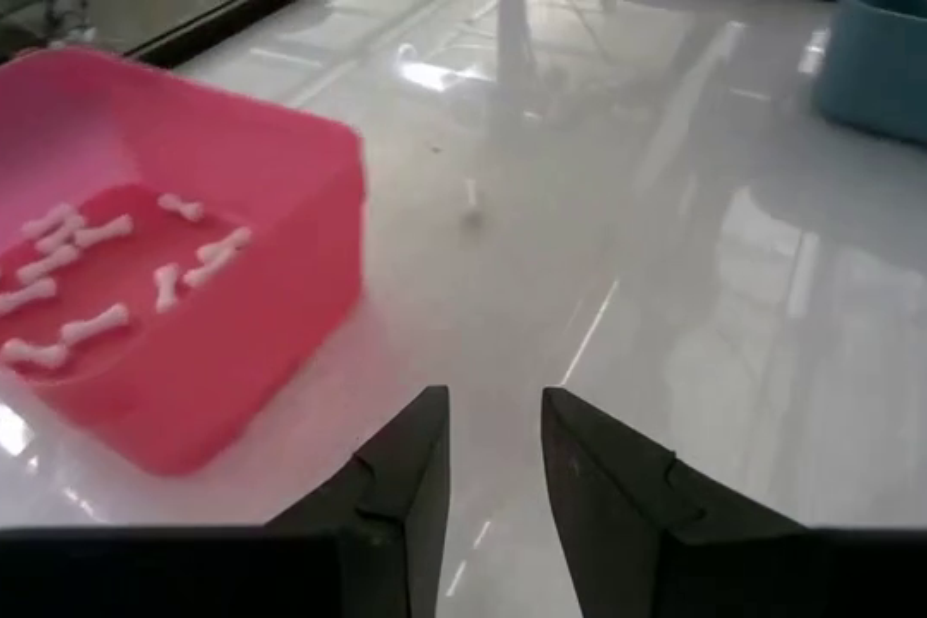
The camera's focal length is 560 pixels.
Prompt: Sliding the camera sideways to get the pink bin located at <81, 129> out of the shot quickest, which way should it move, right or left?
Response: right

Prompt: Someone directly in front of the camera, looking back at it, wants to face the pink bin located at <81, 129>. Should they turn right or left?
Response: right

